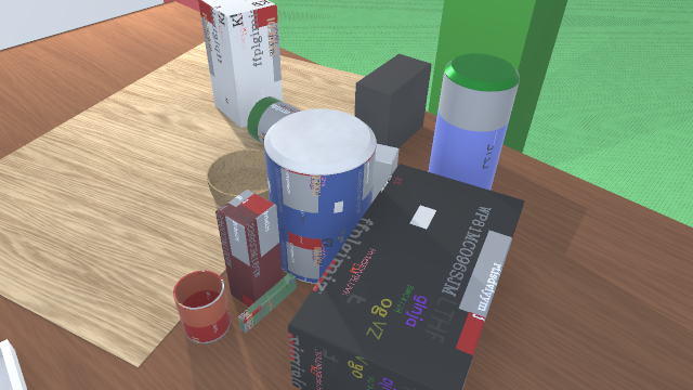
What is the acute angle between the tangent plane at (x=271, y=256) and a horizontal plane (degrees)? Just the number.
90

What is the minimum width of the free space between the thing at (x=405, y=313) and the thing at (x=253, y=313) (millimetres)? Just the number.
37

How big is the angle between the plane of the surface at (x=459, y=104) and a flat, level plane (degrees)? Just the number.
90

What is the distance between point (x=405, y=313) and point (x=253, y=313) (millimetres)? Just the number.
113

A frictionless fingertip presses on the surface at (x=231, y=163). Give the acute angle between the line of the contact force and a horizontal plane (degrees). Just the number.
7

